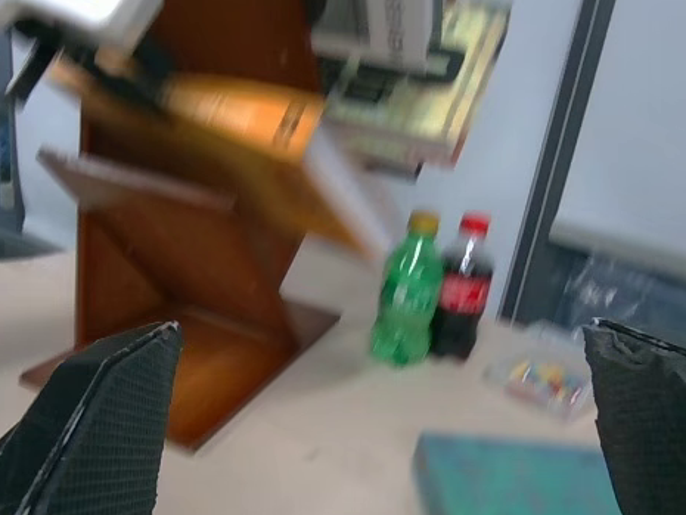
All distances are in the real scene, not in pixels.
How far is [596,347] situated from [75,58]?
268 mm

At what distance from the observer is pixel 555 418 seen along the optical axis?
541 millimetres

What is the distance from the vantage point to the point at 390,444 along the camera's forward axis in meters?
0.455

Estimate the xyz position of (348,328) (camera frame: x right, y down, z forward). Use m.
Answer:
(0.006, 0.080, 0.657)

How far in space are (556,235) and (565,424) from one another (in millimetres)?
418

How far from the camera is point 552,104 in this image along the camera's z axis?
0.872 metres

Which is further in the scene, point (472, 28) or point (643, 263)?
point (643, 263)

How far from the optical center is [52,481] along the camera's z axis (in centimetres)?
6.0

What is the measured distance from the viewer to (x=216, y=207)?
368mm

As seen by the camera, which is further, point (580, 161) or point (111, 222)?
point (580, 161)

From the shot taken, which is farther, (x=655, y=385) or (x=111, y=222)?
(x=111, y=222)

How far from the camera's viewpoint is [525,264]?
0.901m

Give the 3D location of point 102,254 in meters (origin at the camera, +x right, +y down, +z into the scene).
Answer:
(-0.212, -0.002, 0.506)

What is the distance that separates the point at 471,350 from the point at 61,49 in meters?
0.474

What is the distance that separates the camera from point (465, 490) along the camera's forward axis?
37.4 centimetres

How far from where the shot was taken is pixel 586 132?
2.832ft

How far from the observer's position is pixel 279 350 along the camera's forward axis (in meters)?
0.560

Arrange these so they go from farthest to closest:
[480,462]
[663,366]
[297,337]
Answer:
[297,337] → [480,462] → [663,366]

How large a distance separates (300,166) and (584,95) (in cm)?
70.1

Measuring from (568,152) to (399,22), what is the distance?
21.54 inches

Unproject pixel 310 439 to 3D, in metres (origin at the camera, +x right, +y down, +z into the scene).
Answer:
(-0.025, 0.140, 0.442)

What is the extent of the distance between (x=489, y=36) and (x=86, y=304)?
404 millimetres

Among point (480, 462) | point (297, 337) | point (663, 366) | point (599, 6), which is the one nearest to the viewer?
point (663, 366)
